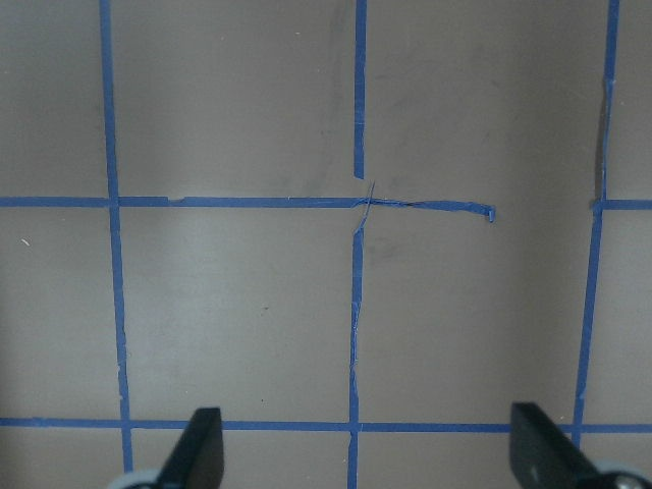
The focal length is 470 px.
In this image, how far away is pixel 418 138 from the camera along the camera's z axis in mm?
453

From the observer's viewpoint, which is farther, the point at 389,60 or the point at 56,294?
the point at 56,294

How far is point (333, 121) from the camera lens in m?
0.45

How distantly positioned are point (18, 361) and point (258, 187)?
0.31 meters

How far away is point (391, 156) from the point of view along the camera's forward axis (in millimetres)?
456

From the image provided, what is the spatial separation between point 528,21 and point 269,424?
18.50 inches

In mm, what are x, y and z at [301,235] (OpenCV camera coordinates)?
(-26, -10, 468)

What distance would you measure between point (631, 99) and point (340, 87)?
275mm

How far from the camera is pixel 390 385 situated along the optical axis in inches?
19.26

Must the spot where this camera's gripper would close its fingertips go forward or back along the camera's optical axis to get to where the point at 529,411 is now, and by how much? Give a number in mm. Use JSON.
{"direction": "back", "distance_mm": 23}

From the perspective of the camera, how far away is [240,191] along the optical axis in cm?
46.2

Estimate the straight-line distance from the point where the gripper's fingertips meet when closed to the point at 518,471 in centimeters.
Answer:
5.0

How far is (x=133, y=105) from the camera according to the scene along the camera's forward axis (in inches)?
17.79

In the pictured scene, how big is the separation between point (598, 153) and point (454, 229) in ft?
0.50

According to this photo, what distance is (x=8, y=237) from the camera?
1.549ft

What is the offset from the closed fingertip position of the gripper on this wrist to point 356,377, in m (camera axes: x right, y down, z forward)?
(0.017, 0.078, 0.328)

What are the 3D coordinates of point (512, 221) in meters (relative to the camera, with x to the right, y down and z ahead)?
(0.182, -0.024, 0.463)

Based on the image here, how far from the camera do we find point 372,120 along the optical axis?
45.1 cm

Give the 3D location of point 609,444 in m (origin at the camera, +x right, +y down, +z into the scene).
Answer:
(0.297, 0.209, 0.495)

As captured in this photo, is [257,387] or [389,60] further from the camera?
[257,387]

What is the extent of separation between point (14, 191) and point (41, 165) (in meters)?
0.04

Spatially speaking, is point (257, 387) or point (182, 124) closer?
point (182, 124)

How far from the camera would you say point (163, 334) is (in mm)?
485

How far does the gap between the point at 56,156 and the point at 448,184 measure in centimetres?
38.3

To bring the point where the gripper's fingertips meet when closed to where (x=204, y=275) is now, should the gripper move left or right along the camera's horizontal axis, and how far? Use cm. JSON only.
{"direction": "left", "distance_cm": 13.6}
